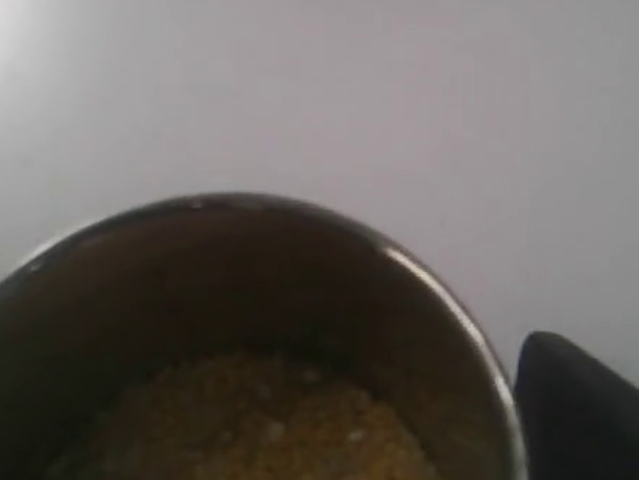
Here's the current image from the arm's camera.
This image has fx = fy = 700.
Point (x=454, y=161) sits 8.0 in from the camera.
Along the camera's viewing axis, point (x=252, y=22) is 9.7 in out.
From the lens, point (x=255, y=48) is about 9.3 in away.
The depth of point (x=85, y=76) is 9.1 in.
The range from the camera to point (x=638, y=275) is 7.4 in.
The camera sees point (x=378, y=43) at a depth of 9.3 in.
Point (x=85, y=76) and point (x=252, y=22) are 2.4 in apart.
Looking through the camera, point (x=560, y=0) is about 9.7 in away.
